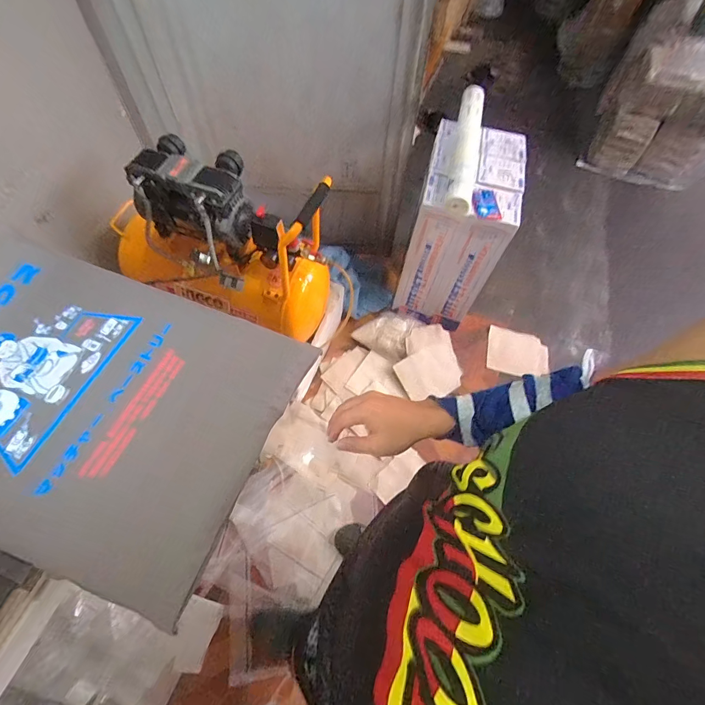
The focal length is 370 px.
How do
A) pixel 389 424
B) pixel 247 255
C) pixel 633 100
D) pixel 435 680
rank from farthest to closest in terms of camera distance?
1. pixel 633 100
2. pixel 247 255
3. pixel 389 424
4. pixel 435 680

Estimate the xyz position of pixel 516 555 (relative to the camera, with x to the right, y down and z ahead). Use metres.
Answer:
(0.095, 0.118, 0.215)

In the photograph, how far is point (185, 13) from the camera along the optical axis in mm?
1035

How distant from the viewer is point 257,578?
120.7 cm

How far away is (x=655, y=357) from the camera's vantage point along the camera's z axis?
6.410ft

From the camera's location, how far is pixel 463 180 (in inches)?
46.95

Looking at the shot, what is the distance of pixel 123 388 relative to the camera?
0.541m

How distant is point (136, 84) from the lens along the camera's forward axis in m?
1.161

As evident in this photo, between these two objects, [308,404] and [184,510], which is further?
[308,404]

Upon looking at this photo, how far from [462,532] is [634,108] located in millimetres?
2819

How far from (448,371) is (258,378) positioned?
119.1cm

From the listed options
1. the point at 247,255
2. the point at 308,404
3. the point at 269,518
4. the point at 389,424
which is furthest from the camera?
the point at 308,404

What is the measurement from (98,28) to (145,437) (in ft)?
3.987

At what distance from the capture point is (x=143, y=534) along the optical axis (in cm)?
46.6

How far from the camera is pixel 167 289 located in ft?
3.842

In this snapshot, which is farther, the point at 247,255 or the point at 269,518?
the point at 269,518

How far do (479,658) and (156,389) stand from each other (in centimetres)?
50.9

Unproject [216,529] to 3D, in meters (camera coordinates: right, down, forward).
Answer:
(-0.179, 0.231, 0.485)

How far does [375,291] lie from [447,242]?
48.9 centimetres

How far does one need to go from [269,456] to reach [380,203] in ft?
3.812

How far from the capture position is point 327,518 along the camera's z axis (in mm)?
1318

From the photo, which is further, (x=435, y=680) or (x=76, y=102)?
(x=76, y=102)

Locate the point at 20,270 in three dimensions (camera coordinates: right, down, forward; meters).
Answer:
(-0.562, -0.138, 0.626)
